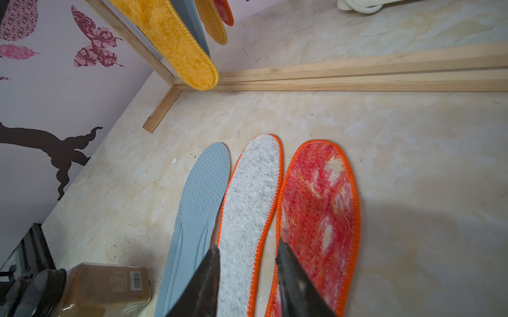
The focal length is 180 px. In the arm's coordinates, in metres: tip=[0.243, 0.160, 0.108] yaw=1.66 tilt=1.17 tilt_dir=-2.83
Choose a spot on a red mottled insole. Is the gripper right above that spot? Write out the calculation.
Red mottled insole: pixel (318, 205)
Spot straight below the gripper: (297, 272)
Offset right in the picture ≈ 0.032 m
Offset up in the picture ≈ 0.050 m
Picture right, in the arm's axes = (cos(yaw), sin(yaw)) = (cos(1.66), sin(1.66)) = (-0.089, 0.996)
Picture up, in the arm's axes = (-sin(yaw), cos(yaw)) = (-0.996, -0.089)
Move = offset right × picture right + offset up × picture up = 0.032 × (-0.089, 0.996) + 0.050 × (-0.996, -0.089) = (-0.053, 0.027) m
New position = tip + move = (0.243, 0.160) + (-0.053, 0.027) = (0.190, 0.187) m
Distance to move = √((-0.053)² + 0.027²) = 0.059 m
Lined up (within 0.02 m)? 0.059 ≥ 0.02, so no
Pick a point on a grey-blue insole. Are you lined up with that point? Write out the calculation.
Grey-blue insole: pixel (207, 181)
Spot straight below the gripper: (297, 272)
Offset right in the picture ≈ -0.116 m
Offset up in the picture ≈ 0.112 m
Picture right, in the arm's axes = (cos(yaw), sin(yaw)) = (cos(1.66), sin(1.66)) = (-0.089, 0.996)
Picture up, in the arm's axes = (-sin(yaw), cos(yaw)) = (-0.996, -0.089)
Move = offset right × picture right + offset up × picture up = -0.116 × (-0.089, 0.996) + 0.112 × (-0.996, -0.089) = (-0.101, -0.126) m
New position = tip + move = (0.243, 0.160) + (-0.101, -0.126) = (0.142, 0.034) m
Distance to move = √((-0.101)² + (-0.126)²) = 0.161 m
Lined up (within 0.02 m)? 0.161 ≥ 0.02, so no
